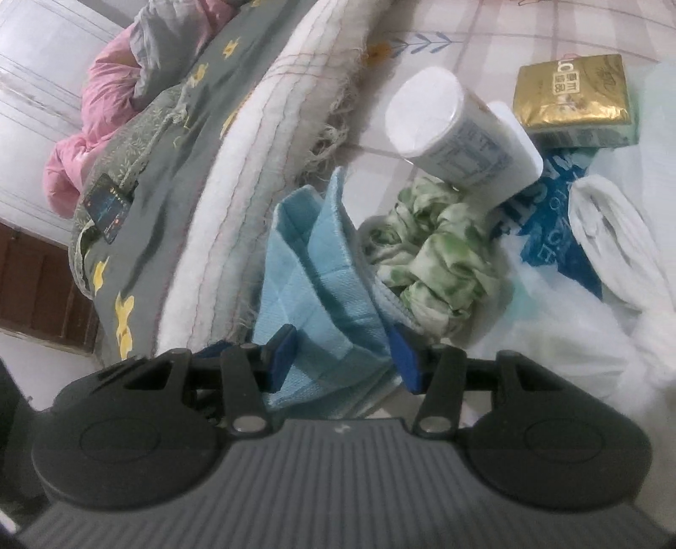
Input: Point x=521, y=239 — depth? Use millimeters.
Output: 150 millimeters
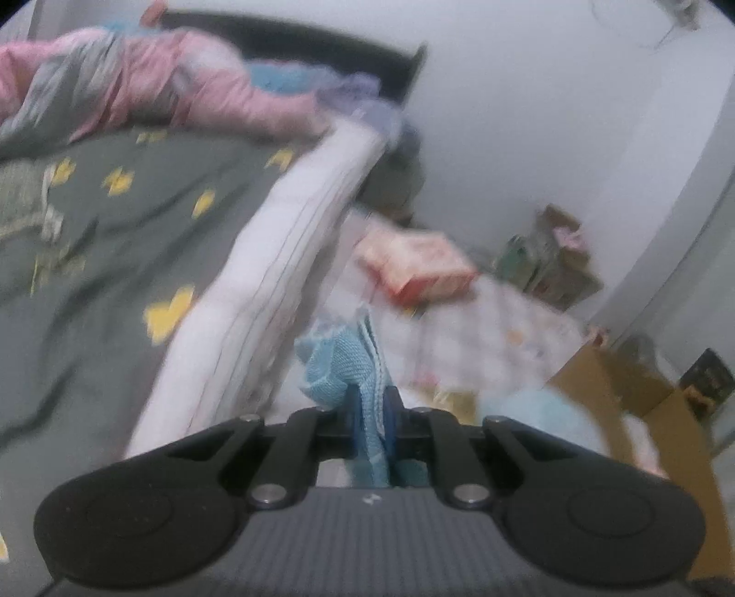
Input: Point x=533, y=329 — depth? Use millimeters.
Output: 582 millimeters
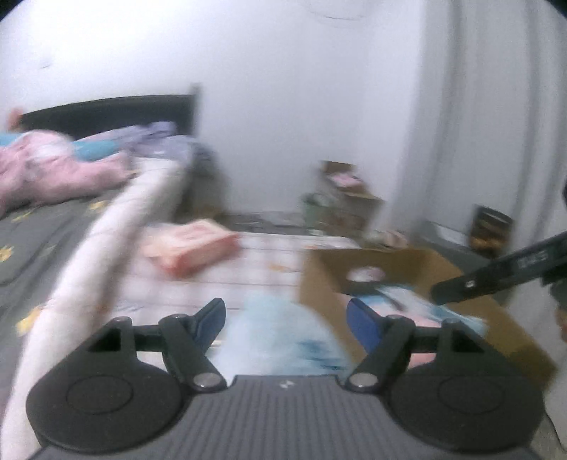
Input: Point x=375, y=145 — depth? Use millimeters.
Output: 1778 millimeters
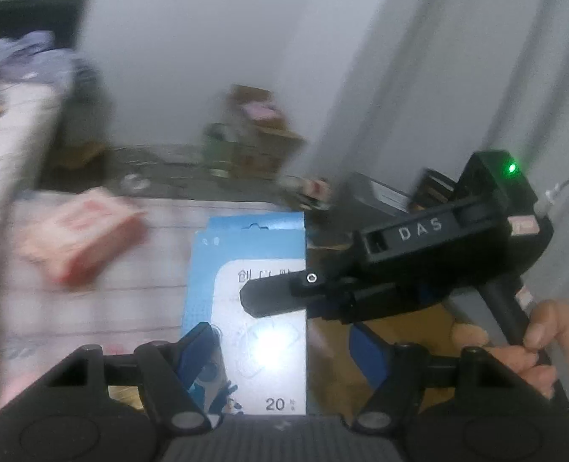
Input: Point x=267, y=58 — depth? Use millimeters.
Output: 1764 millimeters
